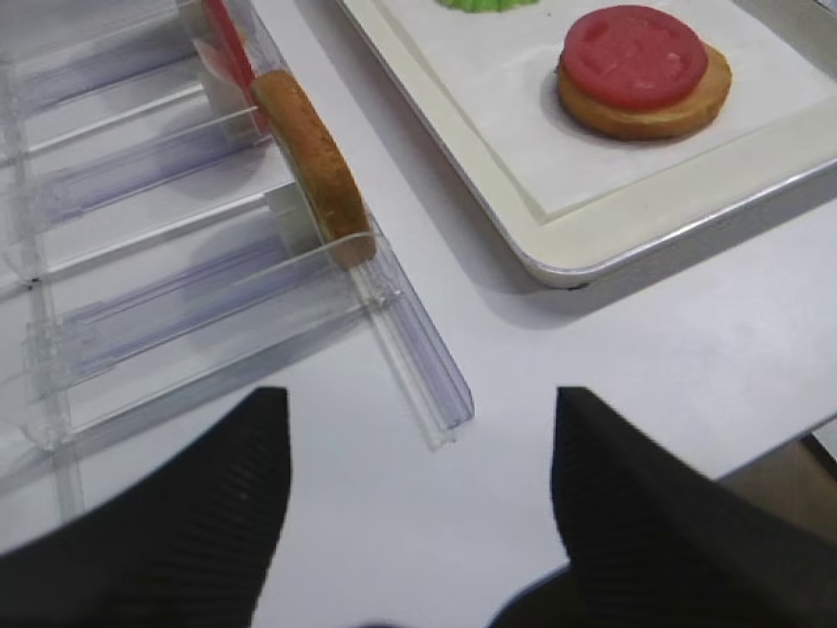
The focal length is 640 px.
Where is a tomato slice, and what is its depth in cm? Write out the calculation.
Position in the image: (632, 55)
Endpoints: (563, 57), (706, 57)
Size in the image = 706 - 563 = 143 px
True size: about 8.1 cm
Depth = focal length * true size / size in the image = 640 * 8.1 / 143 = 36.3 cm
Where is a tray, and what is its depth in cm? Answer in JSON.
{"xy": [577, 221], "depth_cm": 34.4}
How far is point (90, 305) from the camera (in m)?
0.343
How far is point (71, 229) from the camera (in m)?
0.375
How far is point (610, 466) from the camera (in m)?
0.089
